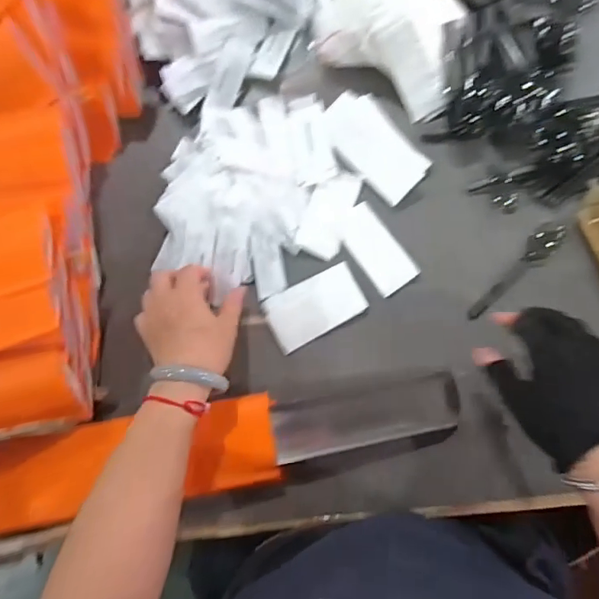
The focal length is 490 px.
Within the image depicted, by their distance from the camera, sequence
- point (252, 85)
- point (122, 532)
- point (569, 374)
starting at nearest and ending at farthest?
point (122, 532)
point (569, 374)
point (252, 85)

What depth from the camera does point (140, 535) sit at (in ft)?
1.162

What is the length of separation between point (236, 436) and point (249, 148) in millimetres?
293

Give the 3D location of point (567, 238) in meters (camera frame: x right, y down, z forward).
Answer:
(0.275, -0.063, 0.493)

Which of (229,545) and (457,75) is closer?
(457,75)

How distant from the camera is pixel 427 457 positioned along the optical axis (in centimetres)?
47.8

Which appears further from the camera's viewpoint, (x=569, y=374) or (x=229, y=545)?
(x=229, y=545)

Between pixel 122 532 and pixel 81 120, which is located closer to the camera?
pixel 122 532

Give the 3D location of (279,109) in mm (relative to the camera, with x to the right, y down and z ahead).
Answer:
(-21, -206, 535)

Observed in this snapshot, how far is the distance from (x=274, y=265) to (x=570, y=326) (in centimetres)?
28.3

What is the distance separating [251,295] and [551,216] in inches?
12.75

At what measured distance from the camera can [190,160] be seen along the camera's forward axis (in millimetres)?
529

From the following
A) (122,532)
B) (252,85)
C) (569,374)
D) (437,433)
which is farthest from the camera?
(252,85)

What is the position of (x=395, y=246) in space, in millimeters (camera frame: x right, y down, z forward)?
(100, -55, 506)

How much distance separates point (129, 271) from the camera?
53.5 cm

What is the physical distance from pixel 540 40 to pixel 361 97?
7.83 inches

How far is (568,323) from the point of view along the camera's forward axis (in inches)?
16.01

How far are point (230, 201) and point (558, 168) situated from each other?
0.334m

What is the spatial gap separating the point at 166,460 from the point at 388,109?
414 mm

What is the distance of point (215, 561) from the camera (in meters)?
0.565

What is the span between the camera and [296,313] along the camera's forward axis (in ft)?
1.650

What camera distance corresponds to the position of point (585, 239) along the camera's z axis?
1.598 ft

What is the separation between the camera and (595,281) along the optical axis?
481 mm
